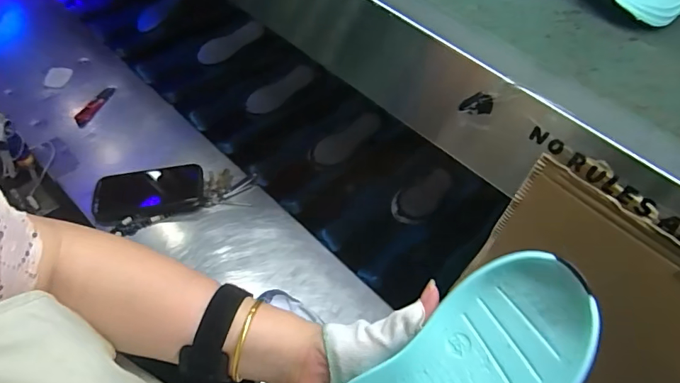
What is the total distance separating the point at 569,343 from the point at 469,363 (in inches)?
2.28

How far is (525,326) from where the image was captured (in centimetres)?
25.5

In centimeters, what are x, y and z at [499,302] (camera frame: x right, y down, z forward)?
(9.6, 6.7, 26.4)

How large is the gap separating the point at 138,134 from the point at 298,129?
0.995 feet

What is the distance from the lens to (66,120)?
2.625 feet

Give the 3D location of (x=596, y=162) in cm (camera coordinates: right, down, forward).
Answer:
(17.4, -1.9, 29.7)

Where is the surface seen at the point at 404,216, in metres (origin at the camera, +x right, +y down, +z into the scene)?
(0.107, 0.042, 0.724)

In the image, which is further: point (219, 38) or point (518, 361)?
point (219, 38)

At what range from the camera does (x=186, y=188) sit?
2.334ft

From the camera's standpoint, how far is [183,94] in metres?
0.916

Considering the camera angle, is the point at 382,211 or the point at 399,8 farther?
the point at 382,211

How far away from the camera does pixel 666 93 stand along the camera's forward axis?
326 mm

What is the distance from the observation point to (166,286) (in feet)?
1.025

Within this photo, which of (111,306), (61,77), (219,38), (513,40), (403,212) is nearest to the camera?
(111,306)

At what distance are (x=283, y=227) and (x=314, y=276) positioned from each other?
97 millimetres

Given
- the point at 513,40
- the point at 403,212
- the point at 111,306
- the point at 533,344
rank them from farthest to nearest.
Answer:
the point at 403,212 > the point at 513,40 > the point at 111,306 > the point at 533,344

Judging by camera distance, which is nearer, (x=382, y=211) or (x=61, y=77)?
(x=382, y=211)

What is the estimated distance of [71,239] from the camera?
0.994ft

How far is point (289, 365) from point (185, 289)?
0.301 feet

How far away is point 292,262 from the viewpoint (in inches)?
26.24

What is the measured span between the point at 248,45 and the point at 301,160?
1.144 ft

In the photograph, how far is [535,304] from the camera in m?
0.253

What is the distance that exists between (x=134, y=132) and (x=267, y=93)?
27.1 cm
